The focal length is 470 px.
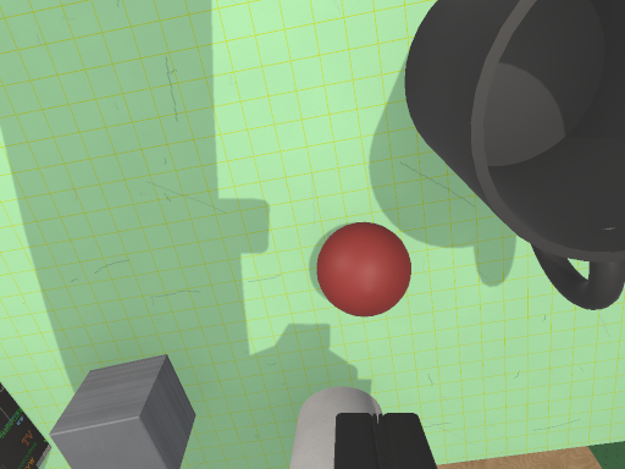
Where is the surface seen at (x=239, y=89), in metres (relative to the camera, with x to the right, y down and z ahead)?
(-0.030, -0.060, 0.193)

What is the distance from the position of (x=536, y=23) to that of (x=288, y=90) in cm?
9.9

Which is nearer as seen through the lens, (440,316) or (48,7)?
(48,7)

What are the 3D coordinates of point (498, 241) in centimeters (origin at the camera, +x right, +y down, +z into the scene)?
(8.8, 0.3, 22.1)

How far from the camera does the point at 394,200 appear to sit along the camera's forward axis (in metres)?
0.213

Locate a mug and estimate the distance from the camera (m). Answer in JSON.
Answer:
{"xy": [534, 125], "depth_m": 0.195}

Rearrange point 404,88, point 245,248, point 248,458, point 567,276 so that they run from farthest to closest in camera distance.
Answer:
point 248,458 → point 245,248 → point 404,88 → point 567,276

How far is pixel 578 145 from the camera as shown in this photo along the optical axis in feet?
0.608

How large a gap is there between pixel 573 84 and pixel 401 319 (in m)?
0.130

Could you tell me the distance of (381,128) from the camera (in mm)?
199

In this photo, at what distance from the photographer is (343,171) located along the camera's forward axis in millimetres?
207

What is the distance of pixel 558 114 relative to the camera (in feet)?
0.633

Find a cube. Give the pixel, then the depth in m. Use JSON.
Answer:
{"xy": [127, 418], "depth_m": 0.208}

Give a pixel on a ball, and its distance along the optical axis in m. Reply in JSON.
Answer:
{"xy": [364, 269], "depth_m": 0.183}

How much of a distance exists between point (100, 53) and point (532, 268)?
0.216 meters

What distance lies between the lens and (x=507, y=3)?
107 millimetres

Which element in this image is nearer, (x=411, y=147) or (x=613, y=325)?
(x=411, y=147)

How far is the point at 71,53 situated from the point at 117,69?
19 millimetres

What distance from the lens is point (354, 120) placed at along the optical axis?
0.649ft

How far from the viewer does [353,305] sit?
19.0 cm
